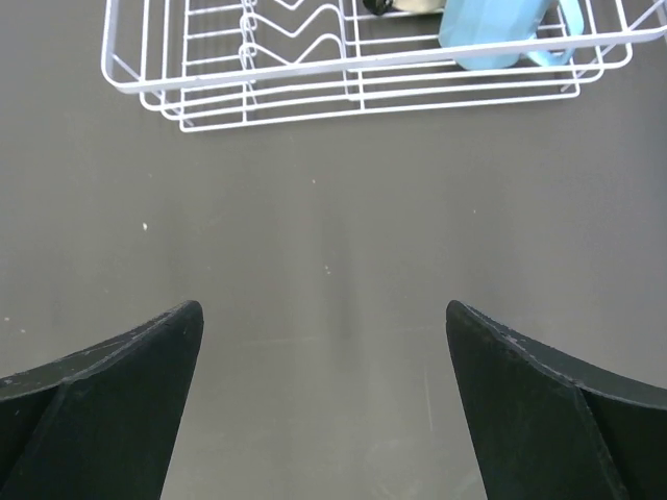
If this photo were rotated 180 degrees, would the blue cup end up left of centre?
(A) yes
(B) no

A

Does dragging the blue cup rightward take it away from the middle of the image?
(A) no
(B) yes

B

